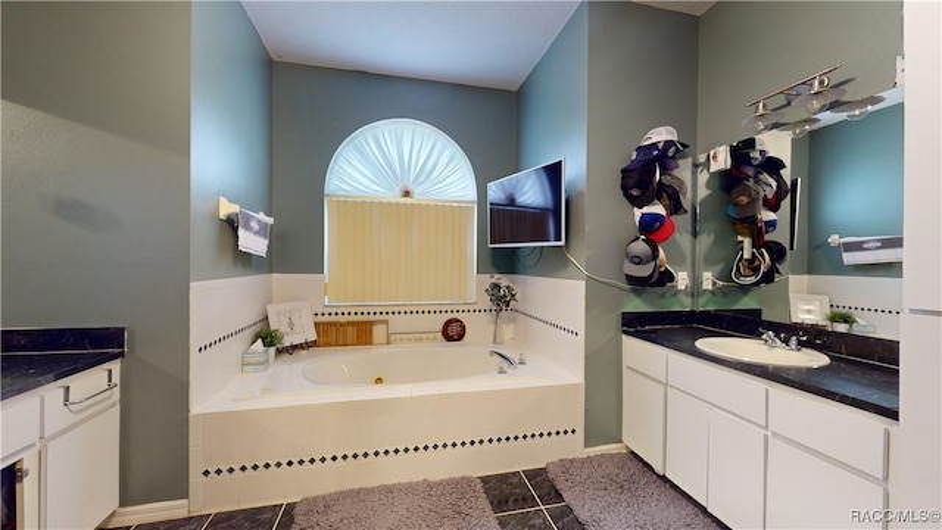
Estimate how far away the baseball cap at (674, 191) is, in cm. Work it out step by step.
Edge pixels: (671, 173), (671, 215)
Actual span: about 25.7 cm
Apparent span = 215 - 173 = 42 px
Focal length: about 340 px
Distance from the camera = focal length * actual span / apparent span = 340 * 25.7 / 42 = 208.0 cm
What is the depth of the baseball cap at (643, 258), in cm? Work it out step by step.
Edge pixels: (641, 235), (641, 286)
Actual span: about 30.1 cm
Apparent span = 286 - 235 = 51 px
Distance from the camera = focal length * actual span / apparent span = 340 * 30.1 / 51 = 200.7 cm
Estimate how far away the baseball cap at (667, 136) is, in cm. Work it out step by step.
Edge pixels: (640, 143), (689, 145)
Actual span: about 28.3 cm
Apparent span = sqrt((689 - 640)^2 + (145 - 143)^2) = 49 px
Distance from the camera = focal length * actual span / apparent span = 340 * 28.3 / 49 = 196.4 cm
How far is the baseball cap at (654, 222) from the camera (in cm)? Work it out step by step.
Edge pixels: (648, 204), (662, 243)
Actual span: about 24.6 cm
Apparent span = sqrt((662 - 648)^2 + (243 - 204)^2) = 41 px
Distance from the camera = focal length * actual span / apparent span = 340 * 24.6 / 41 = 204.0 cm
